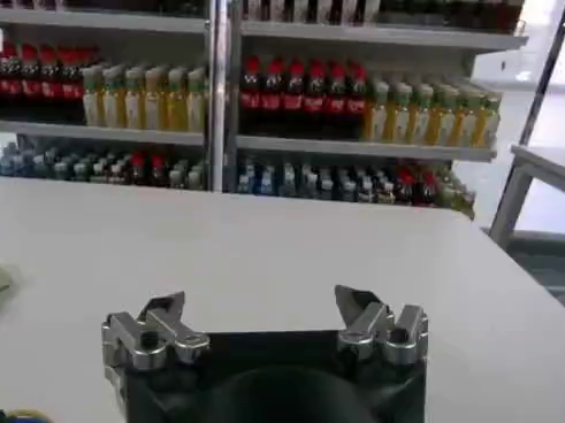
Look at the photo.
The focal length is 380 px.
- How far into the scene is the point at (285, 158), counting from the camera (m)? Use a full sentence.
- From the viewpoint of this photo, the point at (285, 158) is 1.54 m away.
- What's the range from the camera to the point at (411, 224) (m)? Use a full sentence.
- The point at (411, 224) appears at a camera distance of 0.60 m.
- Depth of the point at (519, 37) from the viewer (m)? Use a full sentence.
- The z-distance from the camera to the point at (519, 37) is 1.25 m.
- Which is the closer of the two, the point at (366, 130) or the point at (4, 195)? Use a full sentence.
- In the comparison between the point at (366, 130) and the point at (4, 195), the closer to the camera is the point at (4, 195).
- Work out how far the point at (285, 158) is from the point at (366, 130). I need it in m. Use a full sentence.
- Measured in 3D, the distance from the point at (285, 158) to the point at (366, 130) is 0.35 m.
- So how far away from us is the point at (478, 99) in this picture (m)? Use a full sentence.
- Relative to the camera, the point at (478, 99) sits at a depth of 1.30 m.
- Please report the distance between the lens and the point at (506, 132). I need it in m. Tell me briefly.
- The point at (506, 132) sits 1.79 m from the camera.
